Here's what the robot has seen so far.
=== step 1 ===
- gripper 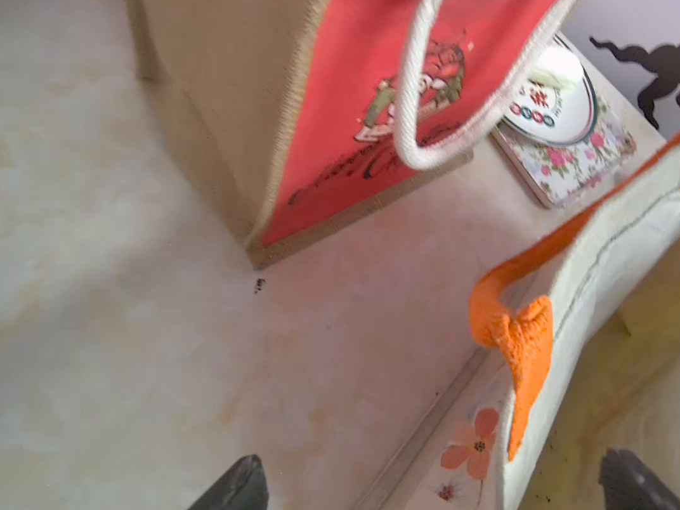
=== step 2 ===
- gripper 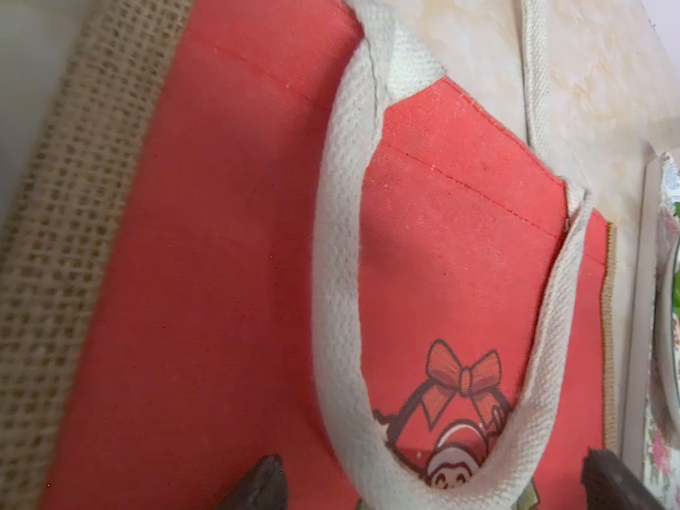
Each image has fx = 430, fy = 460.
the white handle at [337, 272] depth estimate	0.109 meters
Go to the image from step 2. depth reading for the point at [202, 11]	0.104 meters
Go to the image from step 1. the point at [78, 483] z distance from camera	0.275 meters
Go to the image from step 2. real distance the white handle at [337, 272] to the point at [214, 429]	0.042 meters
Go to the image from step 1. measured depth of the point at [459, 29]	0.255 meters
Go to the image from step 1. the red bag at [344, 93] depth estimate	0.224 meters
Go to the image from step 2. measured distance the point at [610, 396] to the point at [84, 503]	0.252 meters
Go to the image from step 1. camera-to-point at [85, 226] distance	0.328 meters
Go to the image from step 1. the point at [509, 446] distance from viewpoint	0.131 meters
